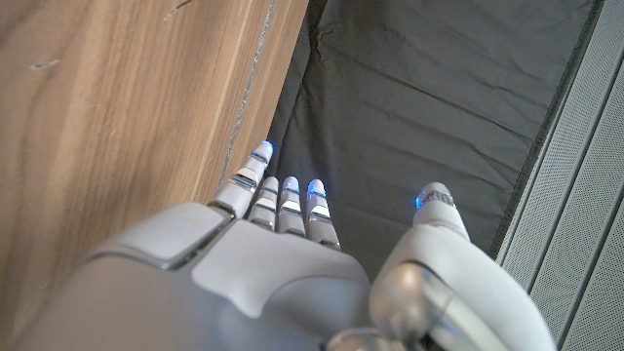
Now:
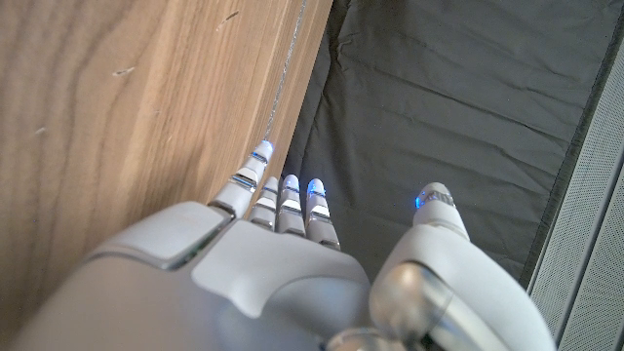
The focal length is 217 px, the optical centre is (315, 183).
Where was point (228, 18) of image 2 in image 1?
[179, 6]
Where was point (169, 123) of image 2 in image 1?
[110, 116]
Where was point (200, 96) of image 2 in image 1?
[149, 88]
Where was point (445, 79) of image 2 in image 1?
[422, 74]
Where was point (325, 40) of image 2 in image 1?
[304, 27]
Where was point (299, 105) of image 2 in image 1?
[277, 95]
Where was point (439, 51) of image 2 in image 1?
[417, 45]
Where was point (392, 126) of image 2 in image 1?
[370, 119]
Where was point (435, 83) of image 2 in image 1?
[412, 78]
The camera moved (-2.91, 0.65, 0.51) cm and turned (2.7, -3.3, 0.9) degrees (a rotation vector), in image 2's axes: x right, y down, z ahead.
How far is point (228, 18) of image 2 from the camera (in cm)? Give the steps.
Match in image 1: (179, 6)
Lens distortion: small, but non-square pixels can throw off triangulation
Depth by eye ≈ 18.5 cm
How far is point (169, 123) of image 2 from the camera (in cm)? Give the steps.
Match in image 1: (110, 116)
Lens distortion: small
Corrected for the turn = (110, 116) rotated by (-2.7, 3.3, -0.9) degrees = (134, 133)
Disparity in x = 134 - 169 = -35 px
Pixels from centre = 134 - 315 = -181 px
Depth = (focal length * move right - pixels from centre * move ahead) / disparity = (217 * (-2.91) - (-181) * 0.51) / (-35) = (-631.47 - (-92.31)) / (-35) = -539.16 / (-35) = 15.4 cm
